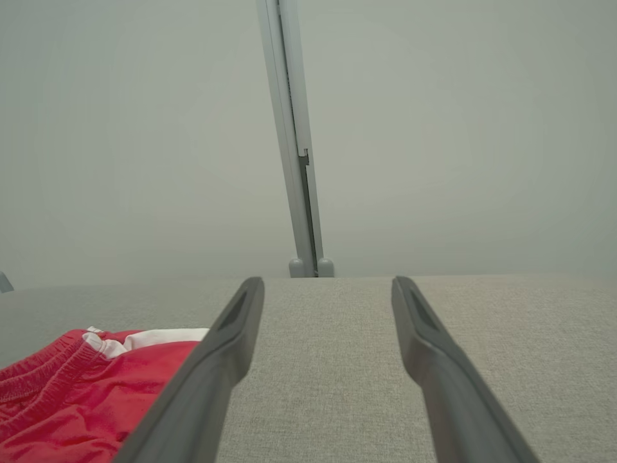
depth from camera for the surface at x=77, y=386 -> 25.6 centimetres
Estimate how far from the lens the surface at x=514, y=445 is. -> 5.0 centimetres
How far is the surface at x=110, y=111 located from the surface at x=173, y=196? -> 22.1 centimetres
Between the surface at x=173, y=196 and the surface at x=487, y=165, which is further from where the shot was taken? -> the surface at x=173, y=196
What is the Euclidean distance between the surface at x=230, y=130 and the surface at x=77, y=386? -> 56.7 centimetres
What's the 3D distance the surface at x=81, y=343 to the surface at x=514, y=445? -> 33.7 centimetres
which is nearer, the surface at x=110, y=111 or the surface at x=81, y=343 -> the surface at x=81, y=343
